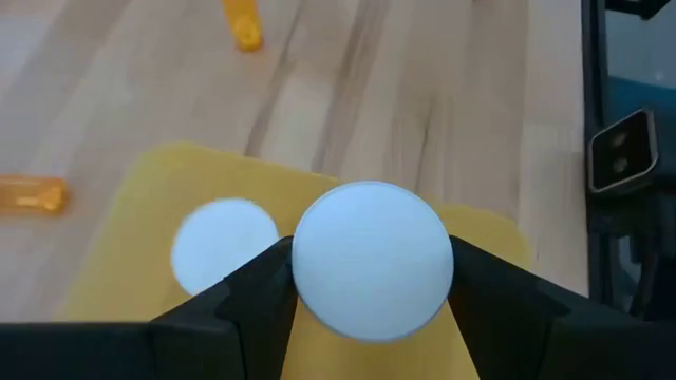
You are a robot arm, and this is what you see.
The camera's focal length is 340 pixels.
The Euclidean distance from the spot at 179,270 to the white-capped pill bottle at 372,260 measures 8.9 cm.
Straight-line distance, the spot at 419,236 to the spot at 331,219: 2.6 cm.
The 3D distance between the spot at 502,263 and the spot at 80,240 comes to 24.0 cm.
